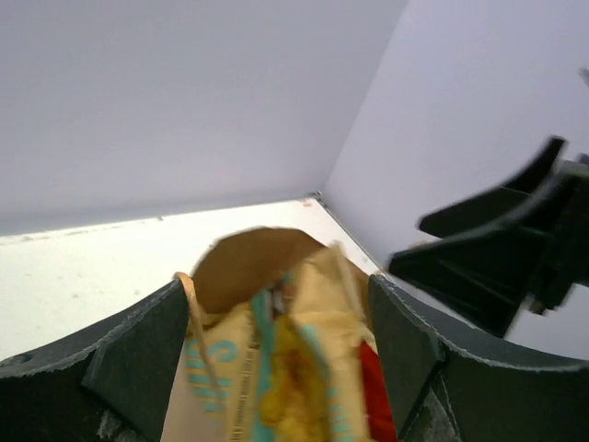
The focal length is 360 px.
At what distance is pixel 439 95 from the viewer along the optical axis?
0.78m

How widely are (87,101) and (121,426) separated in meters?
0.63

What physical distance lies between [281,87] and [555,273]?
0.68m

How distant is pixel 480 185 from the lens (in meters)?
0.74

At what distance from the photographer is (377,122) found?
0.92 metres

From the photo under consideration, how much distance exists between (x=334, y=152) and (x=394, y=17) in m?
0.36

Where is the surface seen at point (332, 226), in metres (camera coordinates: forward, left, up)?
(0.970, -0.087, -0.008)

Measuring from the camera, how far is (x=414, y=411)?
0.10 meters

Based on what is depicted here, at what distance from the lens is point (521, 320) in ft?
2.34

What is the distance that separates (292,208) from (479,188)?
0.46 m

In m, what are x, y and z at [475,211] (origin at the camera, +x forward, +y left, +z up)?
(0.291, -0.142, 0.010)

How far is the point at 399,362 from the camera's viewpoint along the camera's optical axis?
0.11 meters

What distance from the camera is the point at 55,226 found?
657 millimetres

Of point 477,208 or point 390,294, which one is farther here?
point 477,208

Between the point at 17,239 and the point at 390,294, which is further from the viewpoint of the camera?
the point at 17,239

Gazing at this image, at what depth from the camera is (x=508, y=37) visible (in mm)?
656

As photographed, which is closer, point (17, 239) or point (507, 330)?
point (507, 330)

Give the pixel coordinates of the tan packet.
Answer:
(290, 369)
